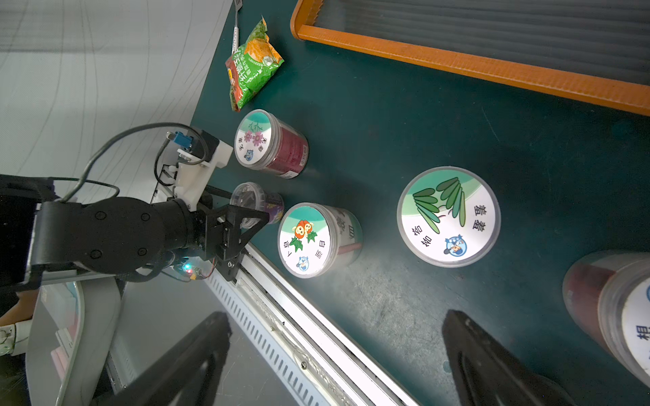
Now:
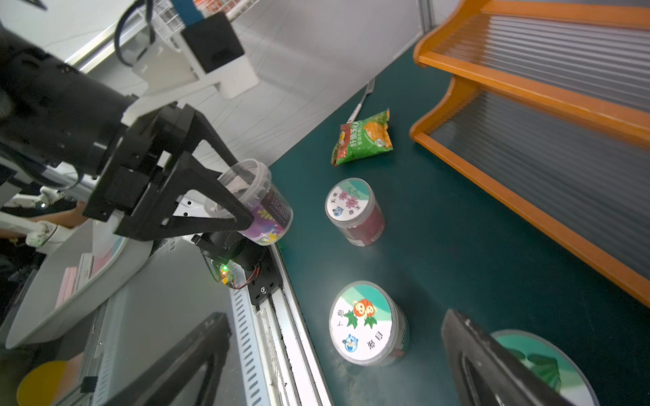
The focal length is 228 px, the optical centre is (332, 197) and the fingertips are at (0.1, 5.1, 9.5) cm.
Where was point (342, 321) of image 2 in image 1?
[289, 250]
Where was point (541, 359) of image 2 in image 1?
[447, 183]
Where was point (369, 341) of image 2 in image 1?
[316, 253]
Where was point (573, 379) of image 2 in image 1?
[473, 186]
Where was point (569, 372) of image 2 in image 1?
[469, 182]
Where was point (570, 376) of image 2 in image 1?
[470, 185]
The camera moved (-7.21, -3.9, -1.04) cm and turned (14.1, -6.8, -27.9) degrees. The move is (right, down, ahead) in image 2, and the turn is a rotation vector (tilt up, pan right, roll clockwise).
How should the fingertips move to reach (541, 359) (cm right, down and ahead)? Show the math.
Same point in image 1: (447, 183)
Lens distortion: small
With the camera's turn undone = (447, 183) rotated by (-14.1, 6.8, 27.9) degrees = (467, 308)
Shift in x = 467 − 541 = -74 px
Pixels from centre = 467 − 332 = 135 px
Depth = (focal length × move right − pixels from centre × move ahead) ÷ shift = (228 × (-7.21) − 135 × (-1.04)) ÷ (-74) = (-1643.88 − (-140.4)) ÷ (-74) = -1503.48 ÷ (-74) = 20.3 cm
Right of the camera ≈ 18.6 cm
Down from the camera ≈ 13.6 cm
From the fingertips = (right, down, depth) − fingertips = (18.6, 13.6, 20.3) − (0.1, 5.1, 9.5) = (18.5, 8.5, 10.8) cm
Between the fingers? no
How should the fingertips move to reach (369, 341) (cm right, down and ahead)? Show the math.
Same point in image 1: (316, 253)
Lens distortion: small
With the camera's turn undone = (316, 253) rotated by (-14.1, 6.8, 27.9) degrees = (301, 305)
Shift in x = 301 − 369 = -68 px
Pixels from centre = 301 − 332 = -31 px
Depth = (focal length × move right − pixels from centre × move ahead) ÷ shift = (228 × (-7.21) − (-31) × (-1.04)) ÷ (-68) = (-1643.88 − 32.24) ÷ (-68) = -1676.12 ÷ (-68) = 24.6 cm
Right of the camera ≈ 4.0 cm
Down from the camera ≈ 14.6 cm
From the fingertips = (right, down, depth) − fingertips = (4.0, 14.6, 24.6) − (0.1, 5.1, 9.5) = (3.9, 9.5, 15.1) cm
Between the fingers? no
